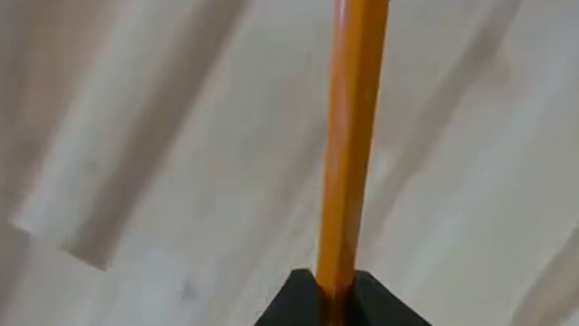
Prompt: What distance separates the surface at (x=371, y=59) from the camera? Give it in centimeters.
Response: About 7.8 centimetres.

Prompt: Please report the distance between the lens and the surface at (x=297, y=232). Give it in centimeters.
Response: About 23.6 centimetres.

Prompt: What depth would a depth sensor at the camera report for the surface at (x=539, y=67)? Give it in centimeters.
Response: About 22.5 centimetres.

Prompt: Tell me if the surface at (x=397, y=102) is beyond 10 centimetres from the camera. Yes or no?
Response: Yes.

Prompt: Range to the surface at (x=490, y=64)? Give it in centimeters.
Response: About 22.4 centimetres.

Prompt: Depth reading at the surface at (x=77, y=203)? Give it in centimeters.
Response: About 22.9 centimetres.

